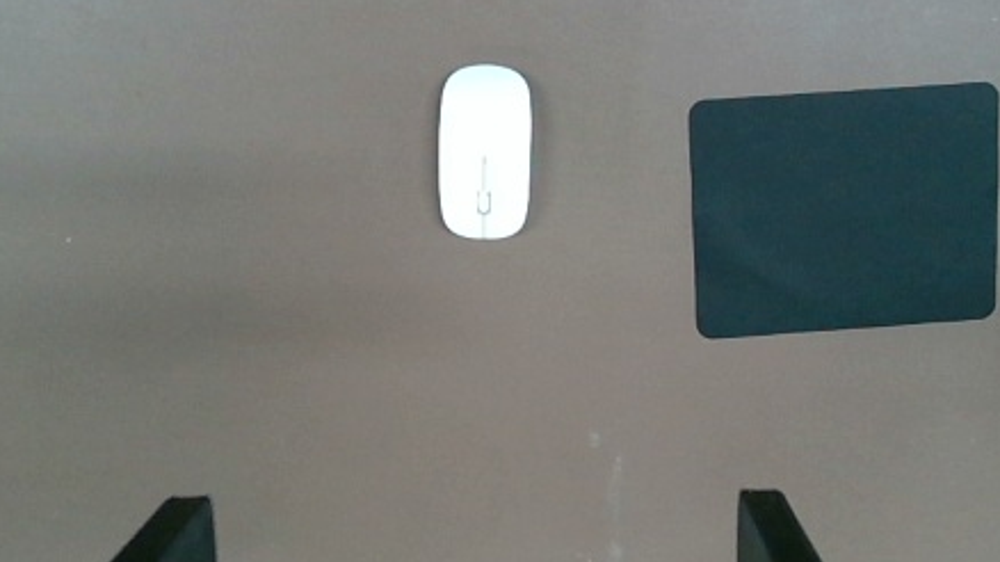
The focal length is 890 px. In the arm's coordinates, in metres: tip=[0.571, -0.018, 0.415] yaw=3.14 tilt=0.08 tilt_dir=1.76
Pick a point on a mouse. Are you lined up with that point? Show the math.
Mouse: at (487, 154)
Spot straight below the gripper: (511, 166)
Error right in the image ≈ -0.015 m
Error up in the image ≈ 0.008 m
Image right, in the arm's axes = (cos(yaw), sin(yaw)) = (cos(3.14), sin(3.14)) = (-1.000, 0.002)
Image up, in the arm's axes = (-sin(yaw), cos(yaw)) = (-0.002, -1.000)
Move = error right · image right + error up · image up = -0.015 · (-1.000, 0.002) + 0.008 · (-0.002, -1.000) = (0.015, -0.008) m
Target = tip + move = (0.571, -0.018) + (0.015, -0.008) = (0.586, -0.026) m
Distance to move = √(0.015² + (-0.008)²) = 0.017 m
Lined up (within 0.02 m)? 0.017 < 0.02, so yes
